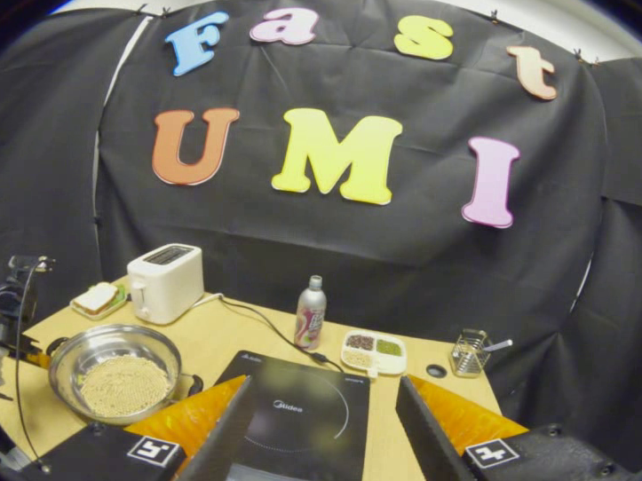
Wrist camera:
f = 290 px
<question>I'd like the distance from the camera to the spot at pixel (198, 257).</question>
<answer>766 mm</answer>
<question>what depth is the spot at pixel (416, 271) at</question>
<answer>801 mm</answer>
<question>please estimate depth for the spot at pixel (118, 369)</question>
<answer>394 mm</answer>
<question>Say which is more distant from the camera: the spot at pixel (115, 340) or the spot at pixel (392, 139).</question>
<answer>the spot at pixel (392, 139)</answer>
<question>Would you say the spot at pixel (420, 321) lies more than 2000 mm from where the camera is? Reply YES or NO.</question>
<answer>NO</answer>
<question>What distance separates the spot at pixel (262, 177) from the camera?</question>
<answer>847 mm</answer>
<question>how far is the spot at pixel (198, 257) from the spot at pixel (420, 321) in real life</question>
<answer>705 mm</answer>
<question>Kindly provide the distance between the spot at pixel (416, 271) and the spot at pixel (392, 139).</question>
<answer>448 mm</answer>
